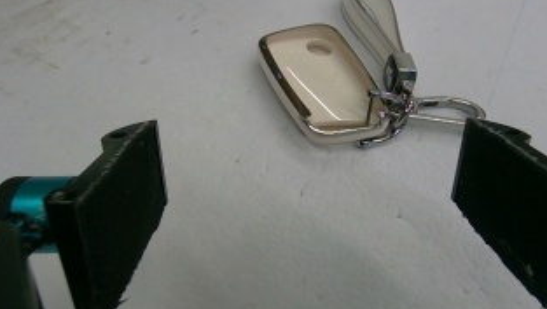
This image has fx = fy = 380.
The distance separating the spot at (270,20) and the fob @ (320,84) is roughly 3 inches.
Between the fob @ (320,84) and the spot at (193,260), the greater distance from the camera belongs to the fob @ (320,84).
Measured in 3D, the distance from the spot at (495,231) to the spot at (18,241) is 4 inches.
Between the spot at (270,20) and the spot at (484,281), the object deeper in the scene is the spot at (270,20).
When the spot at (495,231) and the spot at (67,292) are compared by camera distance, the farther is the spot at (67,292).
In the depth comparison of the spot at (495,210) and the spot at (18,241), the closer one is the spot at (18,241).
